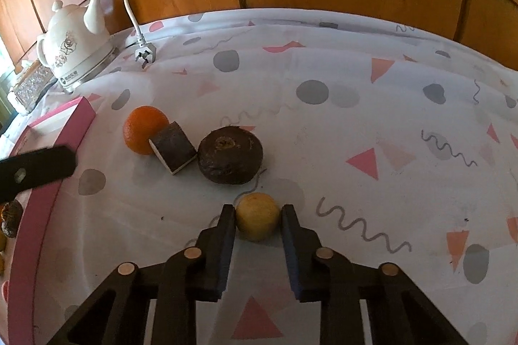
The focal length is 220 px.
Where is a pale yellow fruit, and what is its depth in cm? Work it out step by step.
Location: (257, 209)
Opposite edges: (241, 232), (273, 199)
Size in the image = √((273 - 241)² + (232 - 199)²) = 46 px
Actual size ≈ 2.4 cm
Distance from the camera = focal length × actual size / size in the image = 220 × 2.4 / 46 = 11.5 cm
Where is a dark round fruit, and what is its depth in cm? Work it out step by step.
Location: (229, 153)
Opposite edges: (197, 155), (262, 155)
Size in the image = 262 - 197 = 65 px
Actual size ≈ 4.2 cm
Distance from the camera = focal length × actual size / size in the image = 220 × 4.2 / 65 = 14.2 cm
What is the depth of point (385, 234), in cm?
11.0
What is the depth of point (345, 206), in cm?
12.7
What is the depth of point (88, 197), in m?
0.143
